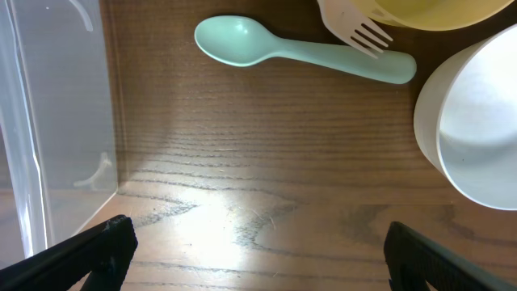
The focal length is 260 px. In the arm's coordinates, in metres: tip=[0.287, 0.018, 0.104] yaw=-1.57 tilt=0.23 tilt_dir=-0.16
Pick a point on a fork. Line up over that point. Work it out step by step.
Fork: at (345, 19)
Where the gripper would land: (251, 159)
Error right in the picture ≈ 0.066 m
Error up in the picture ≈ 0.103 m
Picture right, in the arm's axes = (cos(yaw), sin(yaw)) = (cos(-1.57), sin(-1.57)) = (0.001, -1.000)
Picture up, in the arm's axes = (-sin(yaw), cos(yaw)) = (1.000, 0.001)
Move = error right × picture right + error up × picture up = 0.066 × (0.001, -1.000) + 0.103 × (1.000, 0.001) = (0.103, -0.066) m
Target = tip + move = (0.287, 0.018) + (0.103, -0.066) = (0.390, -0.048) m
Distance to move = √(0.103² + (-0.066)²) = 0.122 m
Lined up already (within 0.02 m)? 0.122 ≥ 0.02, so no
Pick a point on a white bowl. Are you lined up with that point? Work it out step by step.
White bowl: at (465, 110)
Where the gripper would land: (251, 159)
Error right in the picture ≈ 0.167 m
Error up in the picture ≈ 0.040 m
Picture right, in the arm's axes = (cos(yaw), sin(yaw)) = (cos(-1.57), sin(-1.57)) = (0.001, -1.000)
Picture up, in the arm's axes = (-sin(yaw), cos(yaw)) = (1.000, 0.001)
Move = error right × picture right + error up × picture up = 0.167 × (0.001, -1.000) + 0.040 × (1.000, 0.001) = (0.040, -0.167) m
Target = tip + move = (0.287, 0.018) + (0.040, -0.167) = (0.327, -0.149) m
Distance to move = √(0.040² + (-0.167)²) = 0.172 m
Lined up (within 0.02 m)? 0.172 ≥ 0.02, so no
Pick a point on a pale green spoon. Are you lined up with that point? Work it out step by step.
Pale green spoon: at (234, 39)
Where the gripper would land: (251, 159)
Error right in the picture ≈ -0.011 m
Error up in the picture ≈ 0.089 m
Picture right, in the arm's axes = (cos(yaw), sin(yaw)) = (cos(-1.57), sin(-1.57)) = (0.001, -1.000)
Picture up, in the arm's axes = (-sin(yaw), cos(yaw)) = (1.000, 0.001)
Move = error right × picture right + error up × picture up = -0.011 × (0.001, -1.000) + 0.089 × (1.000, 0.001) = (0.089, 0.011) m
Target = tip + move = (0.287, 0.018) + (0.089, 0.011) = (0.376, 0.029) m
Distance to move = √(0.089² + 0.011²) = 0.090 m
Lined up (within 0.02 m)? 0.090 ≥ 0.02, so no
